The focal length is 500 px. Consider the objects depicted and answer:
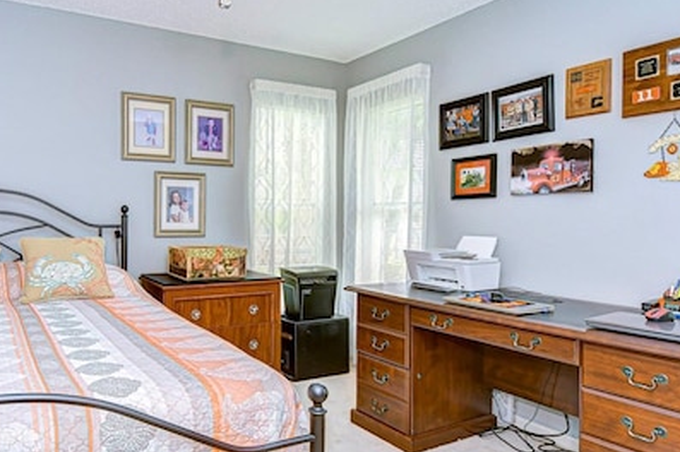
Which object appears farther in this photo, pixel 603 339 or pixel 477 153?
pixel 477 153

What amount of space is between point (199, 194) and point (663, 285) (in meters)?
2.79

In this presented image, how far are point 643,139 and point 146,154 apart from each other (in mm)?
2896

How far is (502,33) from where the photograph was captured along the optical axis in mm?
3149

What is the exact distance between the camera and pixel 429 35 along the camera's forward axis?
3.61 meters

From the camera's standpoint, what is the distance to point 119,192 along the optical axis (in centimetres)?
328

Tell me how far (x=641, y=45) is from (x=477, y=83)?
2.98 ft

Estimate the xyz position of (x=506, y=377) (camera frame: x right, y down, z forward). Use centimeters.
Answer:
(91, 86, 302)

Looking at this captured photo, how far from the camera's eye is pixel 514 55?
3.09m

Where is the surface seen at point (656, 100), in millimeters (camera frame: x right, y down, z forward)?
(1403, -574, 2503)

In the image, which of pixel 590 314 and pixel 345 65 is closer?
pixel 590 314

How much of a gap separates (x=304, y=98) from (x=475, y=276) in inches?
82.2

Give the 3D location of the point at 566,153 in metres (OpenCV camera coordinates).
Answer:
(1.16, -0.39, 2.85)

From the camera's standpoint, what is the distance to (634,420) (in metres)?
1.89

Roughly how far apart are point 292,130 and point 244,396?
3.00 m

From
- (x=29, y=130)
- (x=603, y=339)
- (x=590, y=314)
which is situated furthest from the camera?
(x=29, y=130)

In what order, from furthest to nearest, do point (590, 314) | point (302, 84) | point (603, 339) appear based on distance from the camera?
point (302, 84) > point (590, 314) > point (603, 339)

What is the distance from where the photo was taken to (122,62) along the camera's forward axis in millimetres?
3261

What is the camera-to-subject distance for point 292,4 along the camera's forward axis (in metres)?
3.14

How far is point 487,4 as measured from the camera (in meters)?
3.22

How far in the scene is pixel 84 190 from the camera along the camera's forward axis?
10.3 feet

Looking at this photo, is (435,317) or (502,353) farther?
(502,353)

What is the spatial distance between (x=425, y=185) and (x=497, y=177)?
53 centimetres
